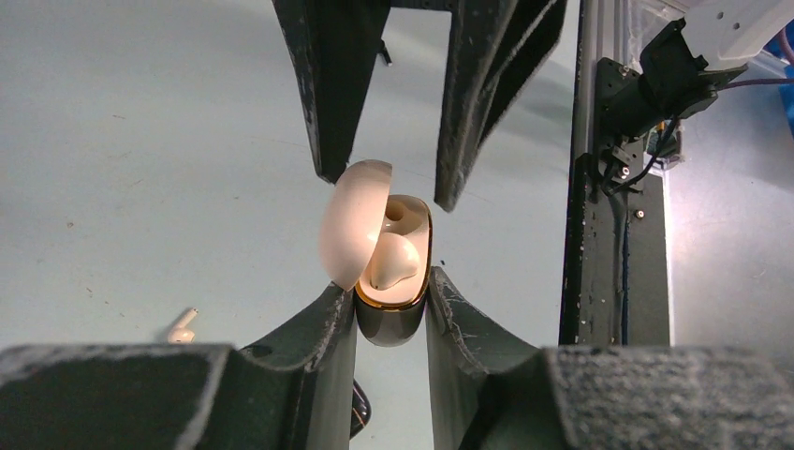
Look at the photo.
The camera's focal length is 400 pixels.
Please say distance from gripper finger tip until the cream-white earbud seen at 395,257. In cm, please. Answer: 3.4 centimetres
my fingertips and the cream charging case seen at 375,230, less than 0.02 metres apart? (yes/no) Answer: No
